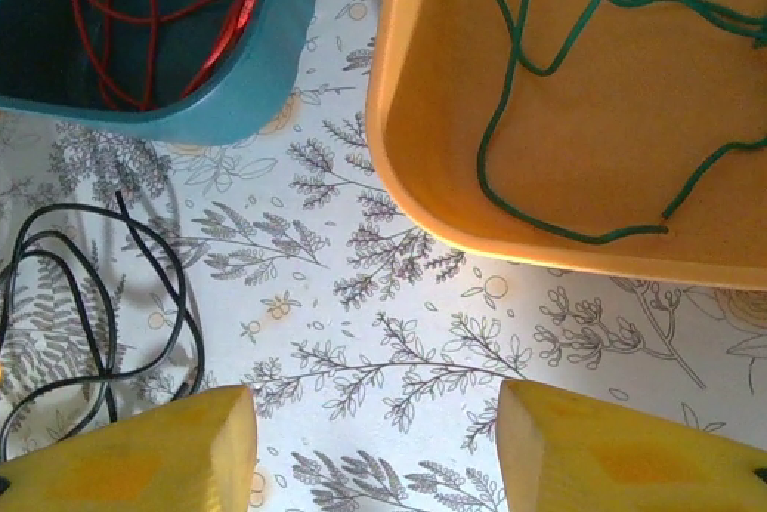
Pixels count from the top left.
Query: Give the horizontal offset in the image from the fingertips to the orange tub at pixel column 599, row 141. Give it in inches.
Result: right 4 in
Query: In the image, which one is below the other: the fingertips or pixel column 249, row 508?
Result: pixel column 249, row 508
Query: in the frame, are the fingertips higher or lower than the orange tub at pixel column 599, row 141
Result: lower
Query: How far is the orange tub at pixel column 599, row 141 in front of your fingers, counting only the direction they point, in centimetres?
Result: 15 cm
